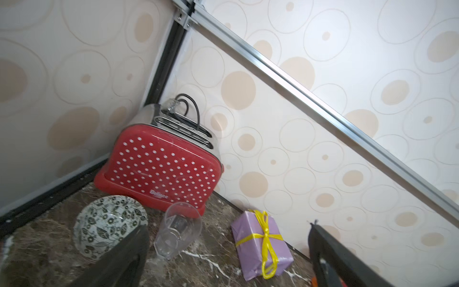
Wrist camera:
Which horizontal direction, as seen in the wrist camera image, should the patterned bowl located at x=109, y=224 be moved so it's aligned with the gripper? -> right
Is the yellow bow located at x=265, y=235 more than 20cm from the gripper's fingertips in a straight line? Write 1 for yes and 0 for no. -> 1
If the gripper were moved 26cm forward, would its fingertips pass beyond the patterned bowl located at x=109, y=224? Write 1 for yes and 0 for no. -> 1
